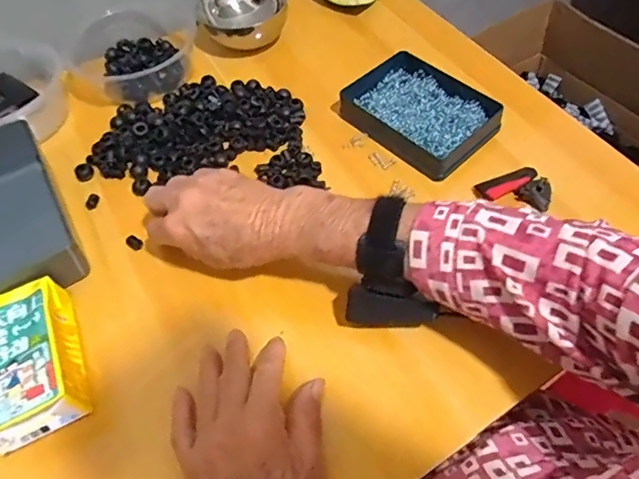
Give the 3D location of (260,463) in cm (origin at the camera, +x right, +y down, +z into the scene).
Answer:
(-3.4, 13.2, 31.4)

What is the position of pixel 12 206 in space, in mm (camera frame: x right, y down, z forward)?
(-317, -37, 549)

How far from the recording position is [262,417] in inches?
12.96

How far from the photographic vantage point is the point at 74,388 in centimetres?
38.3

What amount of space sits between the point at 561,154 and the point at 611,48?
68.3 cm

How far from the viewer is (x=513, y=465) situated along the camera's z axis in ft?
1.07

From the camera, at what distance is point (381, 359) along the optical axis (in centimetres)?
39.3

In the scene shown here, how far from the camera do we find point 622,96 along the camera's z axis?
40.86 inches

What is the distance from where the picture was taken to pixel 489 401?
36.7 centimetres

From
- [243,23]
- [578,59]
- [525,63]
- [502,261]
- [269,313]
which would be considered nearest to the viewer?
[502,261]

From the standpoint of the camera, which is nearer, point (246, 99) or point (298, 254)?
point (298, 254)

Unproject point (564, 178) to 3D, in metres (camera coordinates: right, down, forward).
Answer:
(0.244, -0.061, 0.468)

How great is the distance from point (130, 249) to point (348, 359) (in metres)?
0.23

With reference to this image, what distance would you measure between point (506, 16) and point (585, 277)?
3.444 ft

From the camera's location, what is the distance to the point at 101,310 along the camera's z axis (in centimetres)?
44.1

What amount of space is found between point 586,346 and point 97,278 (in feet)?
1.28

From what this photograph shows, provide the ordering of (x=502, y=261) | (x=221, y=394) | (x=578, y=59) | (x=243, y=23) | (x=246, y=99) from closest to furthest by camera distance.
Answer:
(x=502, y=261)
(x=221, y=394)
(x=246, y=99)
(x=243, y=23)
(x=578, y=59)

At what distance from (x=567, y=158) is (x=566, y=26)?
0.72 meters

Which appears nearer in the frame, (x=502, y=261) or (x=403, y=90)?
(x=502, y=261)

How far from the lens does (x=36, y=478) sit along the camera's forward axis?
371 mm

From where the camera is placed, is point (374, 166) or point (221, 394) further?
point (374, 166)

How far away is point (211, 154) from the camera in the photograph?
1.706 feet

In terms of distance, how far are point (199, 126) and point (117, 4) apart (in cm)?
23.1
